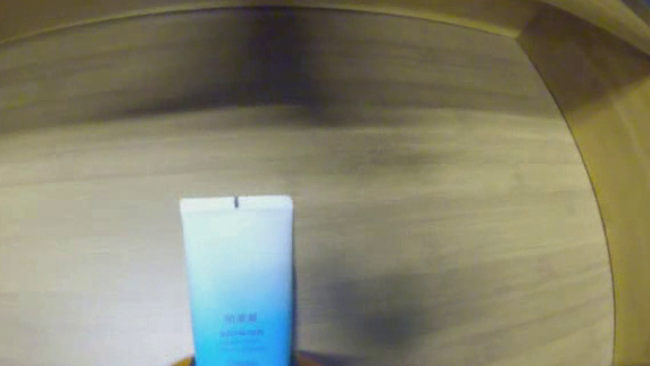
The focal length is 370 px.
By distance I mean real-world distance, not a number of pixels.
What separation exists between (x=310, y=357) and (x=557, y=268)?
0.152 meters

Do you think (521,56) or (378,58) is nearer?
(378,58)

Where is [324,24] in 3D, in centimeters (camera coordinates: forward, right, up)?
(21.7, 0.5, 11.5)

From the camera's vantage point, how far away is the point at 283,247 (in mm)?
115

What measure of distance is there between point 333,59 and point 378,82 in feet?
0.096

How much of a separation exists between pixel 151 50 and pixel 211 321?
0.166 metres

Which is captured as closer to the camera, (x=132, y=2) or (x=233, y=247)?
(x=233, y=247)

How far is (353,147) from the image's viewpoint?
0.583 ft

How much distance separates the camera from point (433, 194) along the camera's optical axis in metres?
0.177

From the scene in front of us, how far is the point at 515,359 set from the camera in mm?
150

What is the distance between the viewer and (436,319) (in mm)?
148

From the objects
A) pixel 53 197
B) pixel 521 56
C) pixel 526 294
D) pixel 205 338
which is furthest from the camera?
pixel 521 56

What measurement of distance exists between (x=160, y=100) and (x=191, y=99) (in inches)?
0.60

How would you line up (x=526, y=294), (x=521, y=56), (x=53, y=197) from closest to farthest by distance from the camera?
(x=53, y=197) → (x=526, y=294) → (x=521, y=56)

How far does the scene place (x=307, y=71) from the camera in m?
0.195

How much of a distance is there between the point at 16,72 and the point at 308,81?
173 mm

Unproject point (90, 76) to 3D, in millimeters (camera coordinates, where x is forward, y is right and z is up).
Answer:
(164, -120, 70)

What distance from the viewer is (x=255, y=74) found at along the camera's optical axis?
0.609ft

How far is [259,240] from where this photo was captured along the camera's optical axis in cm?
11.3

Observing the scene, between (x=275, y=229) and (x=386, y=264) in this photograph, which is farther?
(x=386, y=264)

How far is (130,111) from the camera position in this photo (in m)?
0.159

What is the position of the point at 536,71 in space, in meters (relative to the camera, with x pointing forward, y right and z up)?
(0.252, 0.175, 0.106)

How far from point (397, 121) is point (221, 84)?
92 mm
